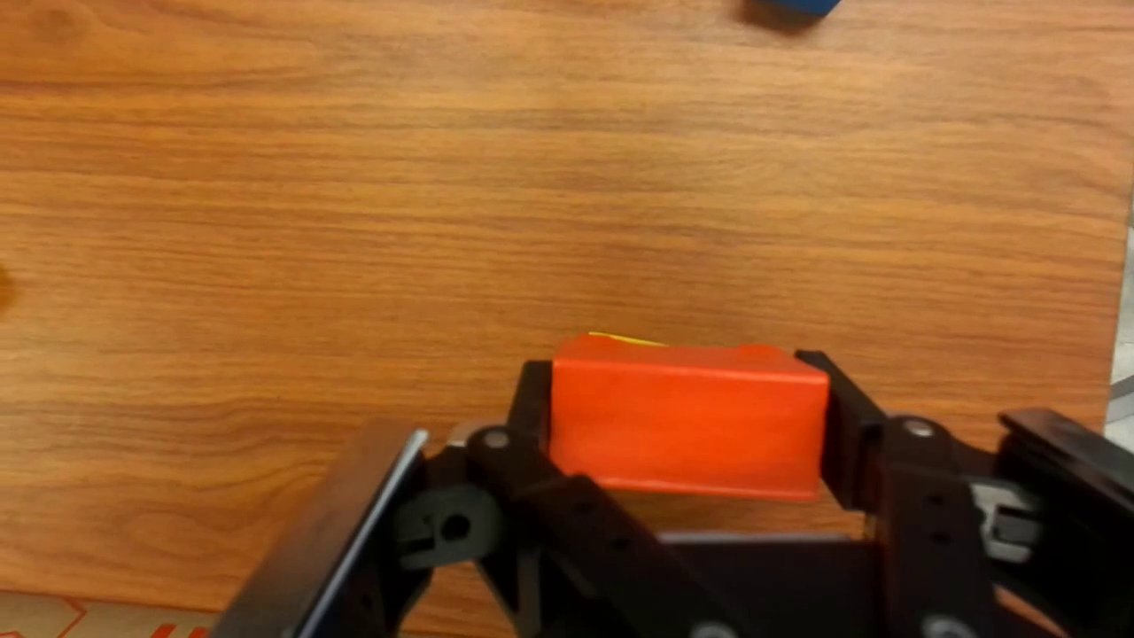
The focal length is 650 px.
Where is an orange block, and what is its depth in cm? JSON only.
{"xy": [679, 419], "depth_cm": 14.5}
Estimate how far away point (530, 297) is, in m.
0.244
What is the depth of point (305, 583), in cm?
8.2
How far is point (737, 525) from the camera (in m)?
0.250
